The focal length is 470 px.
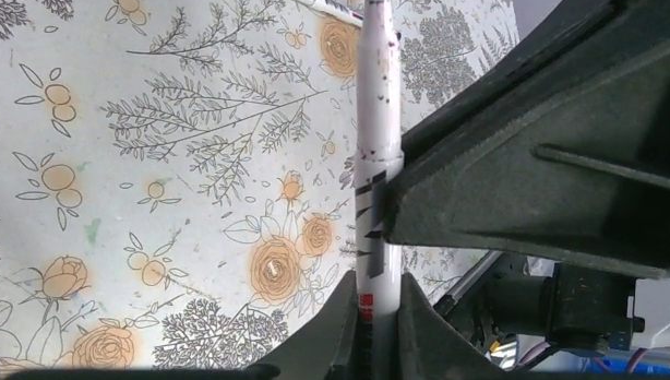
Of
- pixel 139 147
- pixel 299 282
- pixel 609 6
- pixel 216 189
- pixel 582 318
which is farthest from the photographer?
pixel 582 318

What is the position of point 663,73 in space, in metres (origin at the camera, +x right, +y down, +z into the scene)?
(0.072, -0.026, 0.097)

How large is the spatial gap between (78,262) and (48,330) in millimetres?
30

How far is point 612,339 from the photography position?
0.37 meters

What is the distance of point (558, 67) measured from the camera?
95 mm

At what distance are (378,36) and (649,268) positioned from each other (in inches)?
3.42

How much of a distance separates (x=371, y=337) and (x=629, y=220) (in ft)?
0.24

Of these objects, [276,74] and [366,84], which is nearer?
[366,84]

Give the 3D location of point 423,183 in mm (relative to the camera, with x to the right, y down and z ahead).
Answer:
(18, -1, 91)

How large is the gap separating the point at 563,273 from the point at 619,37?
37.6 cm

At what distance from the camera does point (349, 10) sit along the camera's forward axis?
35.5 cm

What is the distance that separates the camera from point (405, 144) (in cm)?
10.0

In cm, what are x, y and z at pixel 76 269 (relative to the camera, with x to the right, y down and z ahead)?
(-11.4, 3.6, 22.0)

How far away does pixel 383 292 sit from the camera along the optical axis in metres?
0.10

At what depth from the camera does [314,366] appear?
7.5 centimetres

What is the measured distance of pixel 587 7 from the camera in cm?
10.7

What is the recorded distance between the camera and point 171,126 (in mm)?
259

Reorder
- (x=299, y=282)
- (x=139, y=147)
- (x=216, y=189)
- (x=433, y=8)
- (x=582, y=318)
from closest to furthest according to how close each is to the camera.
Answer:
1. (x=139, y=147)
2. (x=216, y=189)
3. (x=299, y=282)
4. (x=582, y=318)
5. (x=433, y=8)

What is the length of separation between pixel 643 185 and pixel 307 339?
8.9 cm

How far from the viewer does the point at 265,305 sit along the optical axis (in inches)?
11.42

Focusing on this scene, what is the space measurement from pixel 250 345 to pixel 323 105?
0.557 feet

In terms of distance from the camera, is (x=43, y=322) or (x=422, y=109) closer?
(x=43, y=322)

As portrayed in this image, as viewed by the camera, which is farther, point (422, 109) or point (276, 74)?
point (422, 109)
